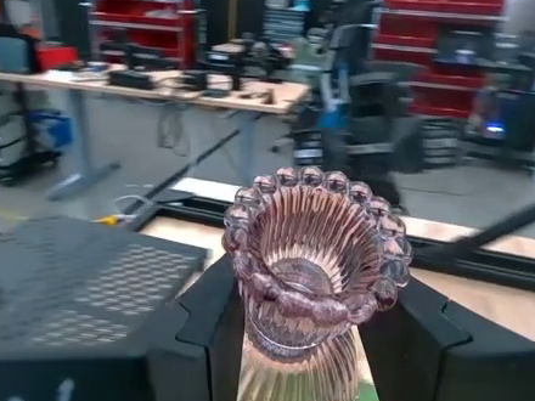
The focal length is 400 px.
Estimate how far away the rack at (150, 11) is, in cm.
524.8
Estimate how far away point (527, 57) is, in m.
3.49
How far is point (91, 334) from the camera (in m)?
0.30
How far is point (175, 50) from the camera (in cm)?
490.4
